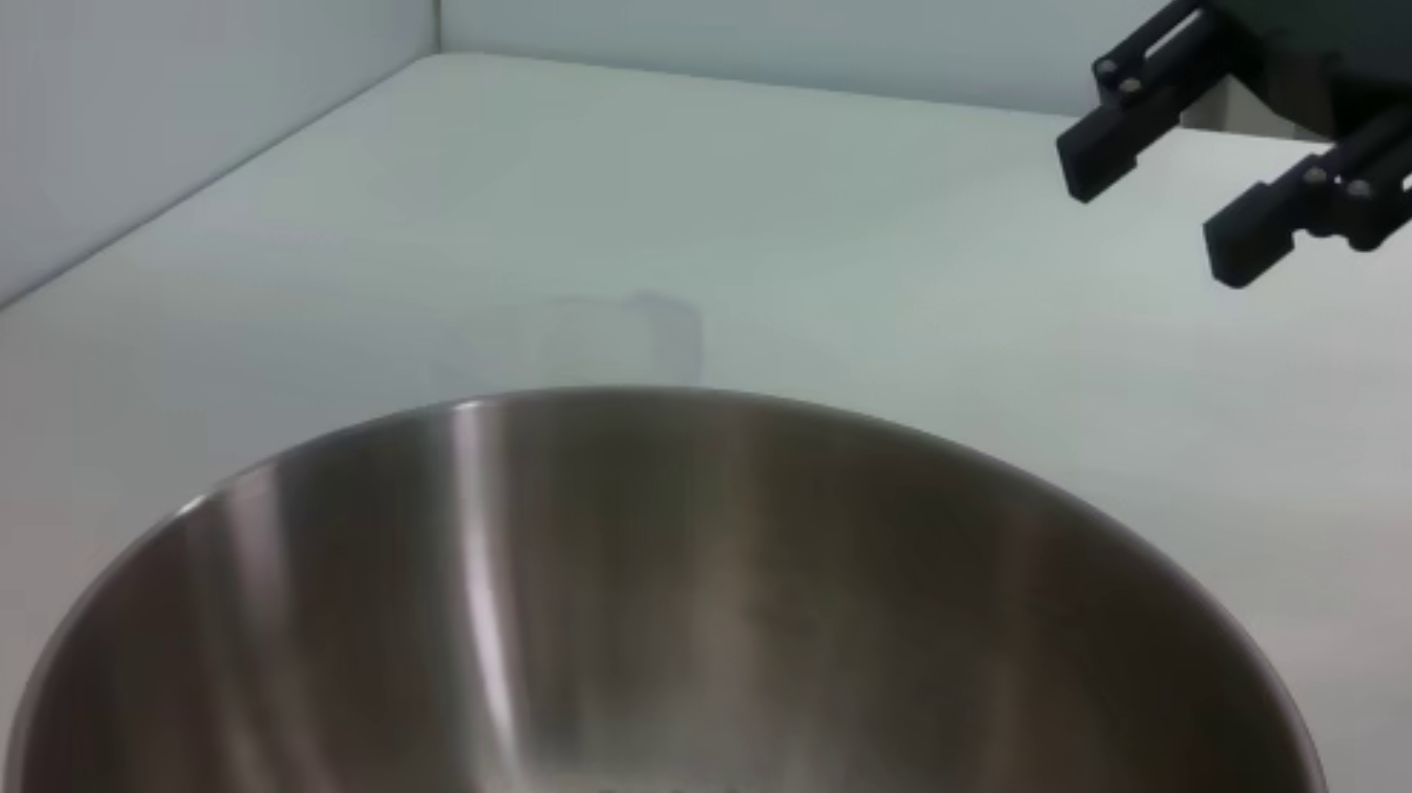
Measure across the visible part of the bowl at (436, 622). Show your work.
Physical span ≈ 21.7 cm
Opposite edges: (64, 626), (1235, 626)
Apparent span = 1235 − 64 = 1171 px
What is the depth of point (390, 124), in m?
0.885
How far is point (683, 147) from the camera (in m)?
0.843
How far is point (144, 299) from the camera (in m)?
0.688
